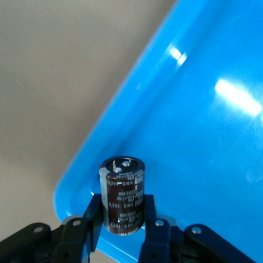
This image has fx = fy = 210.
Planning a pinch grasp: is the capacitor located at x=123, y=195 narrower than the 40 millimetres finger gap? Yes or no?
Yes.
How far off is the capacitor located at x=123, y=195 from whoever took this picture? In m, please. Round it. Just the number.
0.14
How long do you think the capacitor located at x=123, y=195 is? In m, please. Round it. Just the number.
0.05
